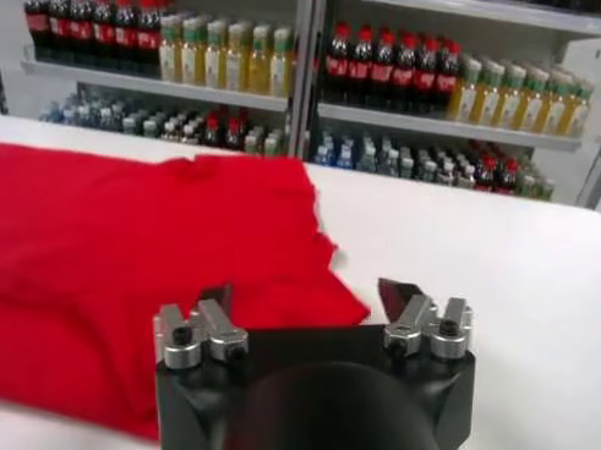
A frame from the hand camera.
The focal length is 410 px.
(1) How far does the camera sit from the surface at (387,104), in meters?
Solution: 1.333 meters
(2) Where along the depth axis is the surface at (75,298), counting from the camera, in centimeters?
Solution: 29.5 centimeters
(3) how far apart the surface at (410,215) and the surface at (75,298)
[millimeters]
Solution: 354 millimeters
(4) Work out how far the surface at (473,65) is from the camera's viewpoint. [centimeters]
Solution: 125.8 centimeters
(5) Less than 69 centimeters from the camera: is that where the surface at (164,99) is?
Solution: no
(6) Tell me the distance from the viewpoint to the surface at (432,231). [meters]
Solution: 0.454 meters
